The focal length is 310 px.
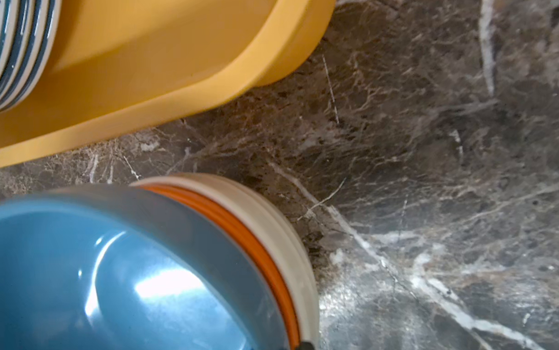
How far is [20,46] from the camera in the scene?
166 millimetres

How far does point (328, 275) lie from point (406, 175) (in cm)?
6.6

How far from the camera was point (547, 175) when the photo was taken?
0.12 meters

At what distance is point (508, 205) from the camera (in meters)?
0.13

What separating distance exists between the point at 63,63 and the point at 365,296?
0.790 ft

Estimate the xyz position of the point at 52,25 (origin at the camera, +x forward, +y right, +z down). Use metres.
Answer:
(0.173, -0.125, -0.077)

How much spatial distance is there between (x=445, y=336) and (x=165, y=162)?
7.22 inches

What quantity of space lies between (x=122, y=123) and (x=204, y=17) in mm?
86

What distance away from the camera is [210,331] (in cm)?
12.8

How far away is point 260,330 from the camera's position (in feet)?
0.26

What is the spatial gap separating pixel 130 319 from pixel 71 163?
15.5cm

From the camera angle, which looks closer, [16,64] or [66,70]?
[16,64]

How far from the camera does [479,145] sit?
0.431 feet

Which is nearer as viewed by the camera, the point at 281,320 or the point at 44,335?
the point at 281,320

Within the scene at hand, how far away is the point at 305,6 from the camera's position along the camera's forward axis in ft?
0.26

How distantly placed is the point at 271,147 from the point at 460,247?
0.10 meters

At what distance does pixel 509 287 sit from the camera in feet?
0.44

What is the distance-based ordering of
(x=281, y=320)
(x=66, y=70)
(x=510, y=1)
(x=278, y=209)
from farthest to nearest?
(x=66, y=70) > (x=278, y=209) > (x=510, y=1) > (x=281, y=320)

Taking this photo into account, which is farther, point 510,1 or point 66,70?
point 66,70

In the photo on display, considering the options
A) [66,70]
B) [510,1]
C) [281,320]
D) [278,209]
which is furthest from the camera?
[66,70]

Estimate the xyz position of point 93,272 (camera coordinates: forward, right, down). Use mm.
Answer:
(129, -78, 39)

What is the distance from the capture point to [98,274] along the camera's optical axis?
0.13m

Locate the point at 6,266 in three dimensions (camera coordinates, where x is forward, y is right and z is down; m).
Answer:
(0.106, -0.094, 0.030)
